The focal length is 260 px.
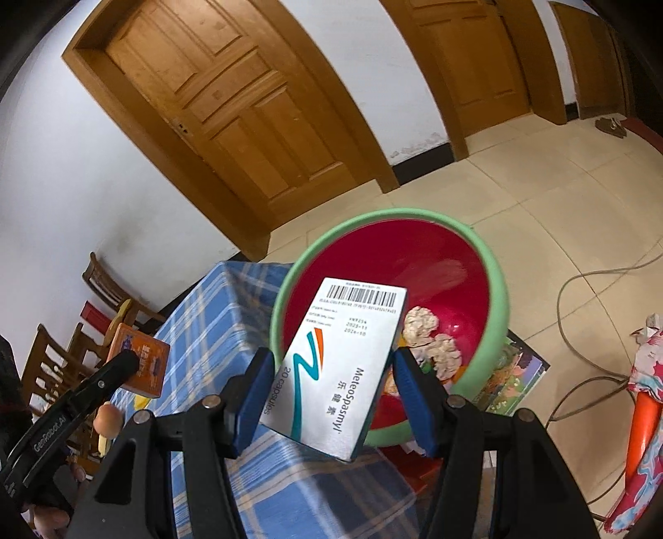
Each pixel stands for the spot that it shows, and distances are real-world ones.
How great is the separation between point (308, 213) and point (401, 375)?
1.55 m

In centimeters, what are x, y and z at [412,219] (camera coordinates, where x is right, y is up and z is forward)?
(8.9, 7.5, 26.4)

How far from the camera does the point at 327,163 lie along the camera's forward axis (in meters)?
1.33

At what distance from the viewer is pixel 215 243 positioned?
1422 millimetres

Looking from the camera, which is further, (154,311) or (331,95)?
(154,311)

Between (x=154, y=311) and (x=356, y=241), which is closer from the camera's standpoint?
(x=356, y=241)

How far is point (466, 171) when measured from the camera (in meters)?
1.04

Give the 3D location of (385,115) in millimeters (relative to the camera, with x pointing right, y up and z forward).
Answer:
(244, 791, 952)

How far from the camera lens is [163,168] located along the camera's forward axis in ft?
3.29

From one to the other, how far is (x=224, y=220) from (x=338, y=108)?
841 millimetres

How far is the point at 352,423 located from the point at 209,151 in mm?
1578

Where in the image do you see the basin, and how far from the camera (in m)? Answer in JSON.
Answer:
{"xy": [499, 290], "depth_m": 0.154}

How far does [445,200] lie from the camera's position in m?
1.02

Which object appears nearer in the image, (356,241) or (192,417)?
(192,417)

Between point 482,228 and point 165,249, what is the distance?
5.734 ft

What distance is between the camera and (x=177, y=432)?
0.06 meters

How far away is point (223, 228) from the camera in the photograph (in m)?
1.34

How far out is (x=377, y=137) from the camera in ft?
3.41

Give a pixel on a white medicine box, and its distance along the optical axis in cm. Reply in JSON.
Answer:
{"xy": [344, 365], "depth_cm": 10.9}

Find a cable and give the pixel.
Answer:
(560, 317)
